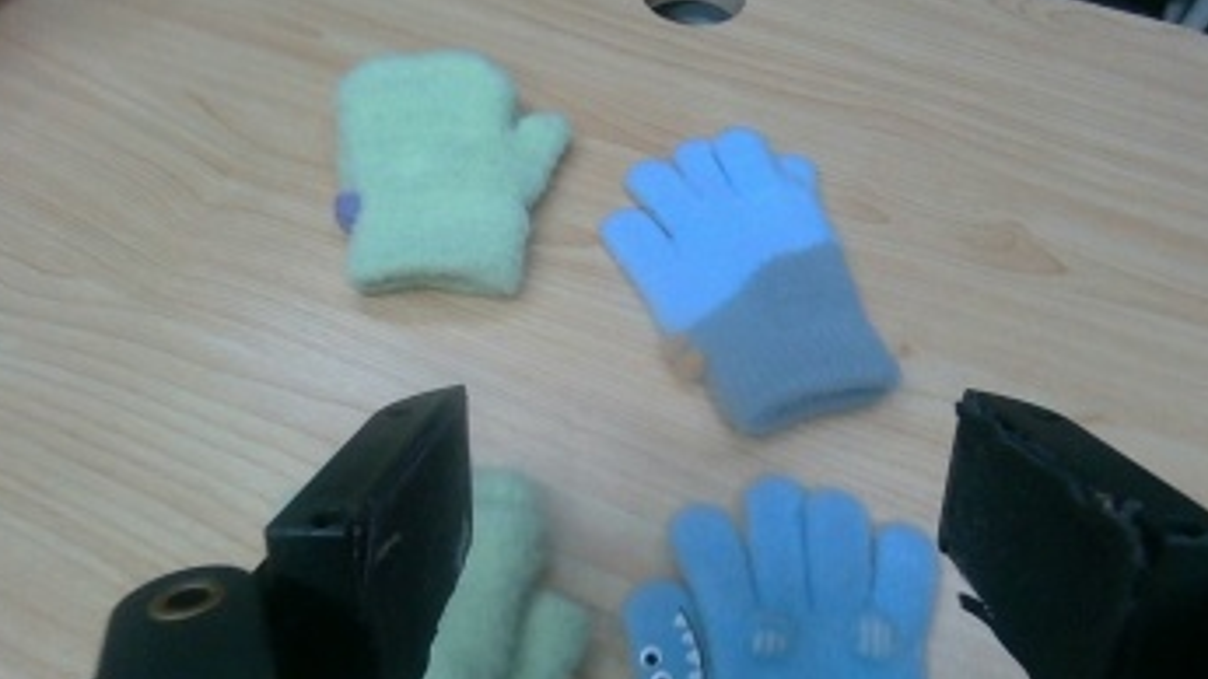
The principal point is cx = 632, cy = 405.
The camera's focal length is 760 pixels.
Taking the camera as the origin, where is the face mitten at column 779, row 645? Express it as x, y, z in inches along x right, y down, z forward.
(1.5, 2.5, 7.8)
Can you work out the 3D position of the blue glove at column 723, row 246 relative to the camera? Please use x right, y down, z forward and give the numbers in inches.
(1.2, -2.2, 10.5)
